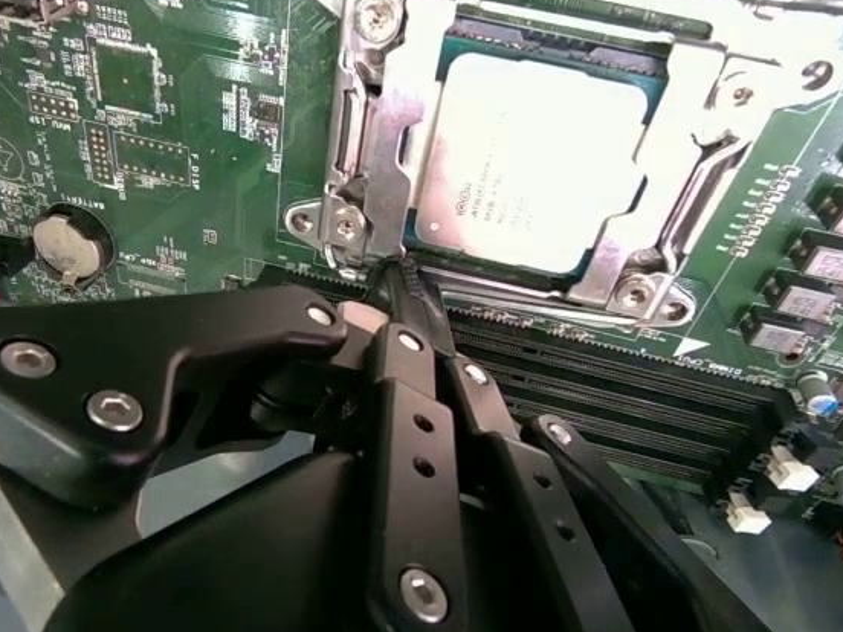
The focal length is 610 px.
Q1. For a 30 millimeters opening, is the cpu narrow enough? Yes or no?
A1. No

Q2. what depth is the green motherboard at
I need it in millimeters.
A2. ~145 millimeters

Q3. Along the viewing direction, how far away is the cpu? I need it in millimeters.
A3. ~125 millimeters

